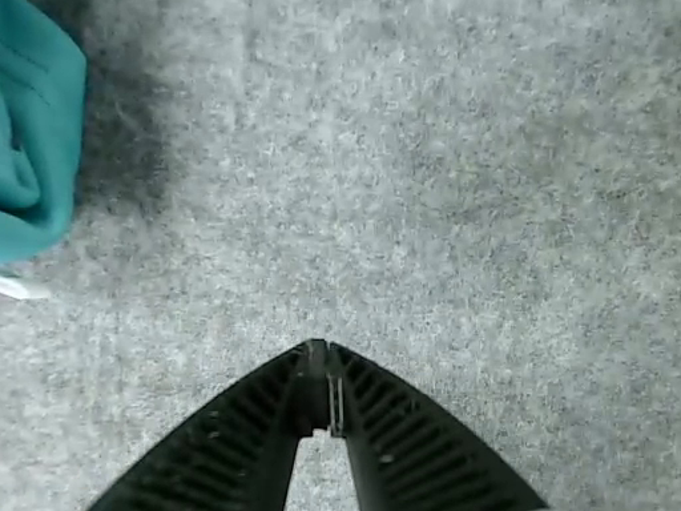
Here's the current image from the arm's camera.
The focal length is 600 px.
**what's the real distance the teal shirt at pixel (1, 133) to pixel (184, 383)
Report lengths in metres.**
Roughly 0.093 metres.

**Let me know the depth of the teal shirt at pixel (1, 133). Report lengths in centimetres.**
Roughly 13.4 centimetres.

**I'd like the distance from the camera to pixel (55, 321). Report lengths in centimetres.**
Roughly 18.9 centimetres.

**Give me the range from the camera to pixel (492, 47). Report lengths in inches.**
Roughly 6.5 inches.

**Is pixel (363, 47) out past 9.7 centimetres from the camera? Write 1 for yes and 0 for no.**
1

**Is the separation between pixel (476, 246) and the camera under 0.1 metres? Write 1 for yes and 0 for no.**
0

